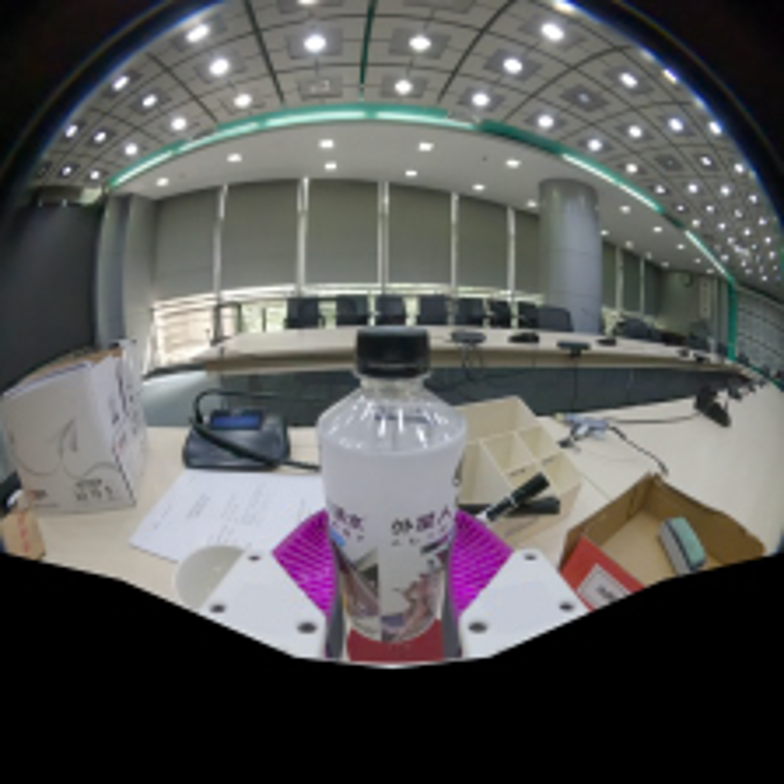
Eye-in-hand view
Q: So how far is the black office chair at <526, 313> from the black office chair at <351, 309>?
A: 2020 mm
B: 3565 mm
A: B
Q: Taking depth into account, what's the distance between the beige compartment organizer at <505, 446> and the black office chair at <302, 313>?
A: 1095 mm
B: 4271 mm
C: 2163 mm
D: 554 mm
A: B
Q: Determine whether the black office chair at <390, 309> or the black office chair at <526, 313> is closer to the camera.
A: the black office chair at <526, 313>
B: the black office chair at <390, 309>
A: B
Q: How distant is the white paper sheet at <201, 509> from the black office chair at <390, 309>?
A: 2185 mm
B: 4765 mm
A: B
